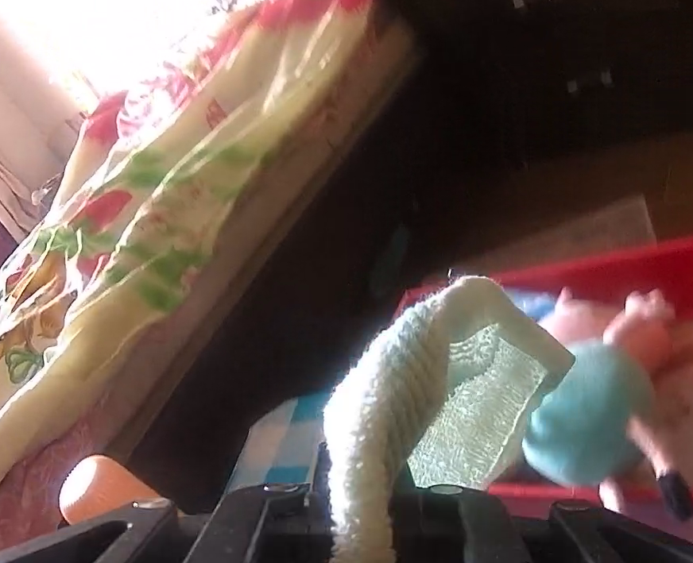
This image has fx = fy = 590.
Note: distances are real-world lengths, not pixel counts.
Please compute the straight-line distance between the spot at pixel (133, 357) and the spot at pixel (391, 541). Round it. 62 cm.
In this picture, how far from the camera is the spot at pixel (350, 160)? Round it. 94 cm.
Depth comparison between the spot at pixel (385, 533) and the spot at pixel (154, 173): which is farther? The spot at pixel (154, 173).
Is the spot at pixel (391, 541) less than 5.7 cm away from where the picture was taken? No.
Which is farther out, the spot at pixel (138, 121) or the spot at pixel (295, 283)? The spot at pixel (138, 121).
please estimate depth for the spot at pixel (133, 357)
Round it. 66 cm.
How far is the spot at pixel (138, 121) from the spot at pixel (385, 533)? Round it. 163 cm.
